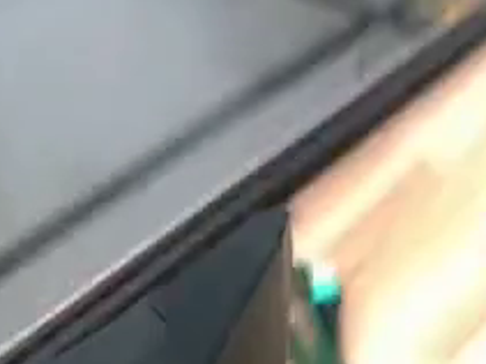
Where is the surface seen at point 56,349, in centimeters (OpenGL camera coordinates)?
(-8.4, -7.6, -36.4)

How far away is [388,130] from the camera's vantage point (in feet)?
1.51

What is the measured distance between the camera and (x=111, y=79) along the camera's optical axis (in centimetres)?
218.8

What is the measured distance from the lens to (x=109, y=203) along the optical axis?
70.23 inches

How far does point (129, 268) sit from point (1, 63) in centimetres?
210.8

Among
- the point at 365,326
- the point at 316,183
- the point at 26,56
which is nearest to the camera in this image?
the point at 365,326

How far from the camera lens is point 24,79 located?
2257mm

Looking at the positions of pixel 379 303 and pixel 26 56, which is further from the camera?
pixel 26 56

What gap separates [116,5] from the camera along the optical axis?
2515 mm

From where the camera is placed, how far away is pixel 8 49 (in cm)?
240.2

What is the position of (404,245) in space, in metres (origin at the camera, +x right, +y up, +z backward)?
(0.085, -0.033, -0.388)

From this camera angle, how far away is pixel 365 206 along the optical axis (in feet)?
1.36

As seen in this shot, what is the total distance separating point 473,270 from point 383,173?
8.7cm

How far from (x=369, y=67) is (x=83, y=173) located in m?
0.81

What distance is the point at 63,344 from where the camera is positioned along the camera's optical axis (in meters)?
0.36

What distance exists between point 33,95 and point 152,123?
0.42 metres

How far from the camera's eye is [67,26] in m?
2.45

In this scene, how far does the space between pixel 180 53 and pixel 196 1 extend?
0.32m

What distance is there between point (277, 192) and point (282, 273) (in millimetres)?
330

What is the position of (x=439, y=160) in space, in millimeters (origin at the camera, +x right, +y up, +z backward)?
(116, 13, -432)

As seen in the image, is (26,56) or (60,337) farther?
(26,56)

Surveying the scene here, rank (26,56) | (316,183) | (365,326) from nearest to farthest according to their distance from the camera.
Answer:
(365,326), (316,183), (26,56)
